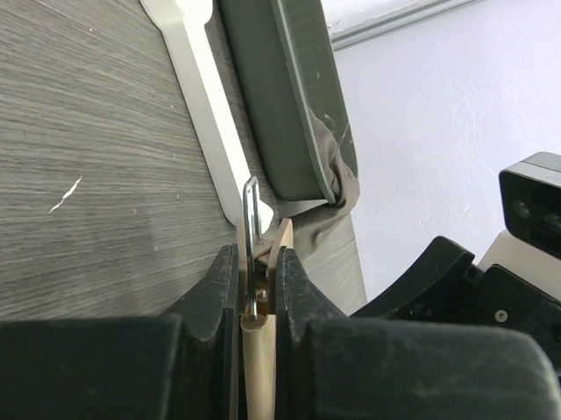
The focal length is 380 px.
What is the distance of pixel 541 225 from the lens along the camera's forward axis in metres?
0.182

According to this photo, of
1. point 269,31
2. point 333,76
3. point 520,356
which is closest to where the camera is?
point 520,356

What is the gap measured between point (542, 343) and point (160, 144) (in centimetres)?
21.7

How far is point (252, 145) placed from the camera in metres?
0.372

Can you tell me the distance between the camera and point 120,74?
0.212 metres

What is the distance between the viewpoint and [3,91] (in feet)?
0.472

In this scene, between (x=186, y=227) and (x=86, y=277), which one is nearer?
(x=86, y=277)

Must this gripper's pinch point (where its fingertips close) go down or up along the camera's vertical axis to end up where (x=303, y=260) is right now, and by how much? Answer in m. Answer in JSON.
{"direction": "down", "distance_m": 0.038}

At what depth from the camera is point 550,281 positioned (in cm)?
17.9

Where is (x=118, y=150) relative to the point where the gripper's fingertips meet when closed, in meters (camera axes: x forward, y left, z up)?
(0.050, 0.076, 0.051)

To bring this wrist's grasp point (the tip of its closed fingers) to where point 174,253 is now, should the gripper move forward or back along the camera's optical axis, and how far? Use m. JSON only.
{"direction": "forward", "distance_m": 0.078}

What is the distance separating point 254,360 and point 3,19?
0.552ft

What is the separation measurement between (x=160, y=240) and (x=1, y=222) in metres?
0.091

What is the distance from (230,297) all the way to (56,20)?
169mm

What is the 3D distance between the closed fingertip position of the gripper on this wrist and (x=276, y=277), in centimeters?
4.1

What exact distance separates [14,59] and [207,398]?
0.165 meters

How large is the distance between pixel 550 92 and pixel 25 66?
846 mm

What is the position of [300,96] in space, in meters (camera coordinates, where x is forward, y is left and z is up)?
(0.336, -0.017, 0.100)

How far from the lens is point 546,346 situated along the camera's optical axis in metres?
0.150

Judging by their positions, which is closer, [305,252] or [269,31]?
[269,31]

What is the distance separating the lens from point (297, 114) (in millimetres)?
343

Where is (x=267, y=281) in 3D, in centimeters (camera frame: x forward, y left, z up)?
(12.7, 0.5, -2.4)

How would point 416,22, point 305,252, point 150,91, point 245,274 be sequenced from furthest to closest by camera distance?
point 416,22 > point 305,252 > point 150,91 > point 245,274

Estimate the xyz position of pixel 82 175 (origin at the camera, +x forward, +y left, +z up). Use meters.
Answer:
(0.173, 0.093, 0.016)

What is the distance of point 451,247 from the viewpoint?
206mm

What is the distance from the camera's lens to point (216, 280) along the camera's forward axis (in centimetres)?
10.4

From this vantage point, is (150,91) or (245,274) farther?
(150,91)
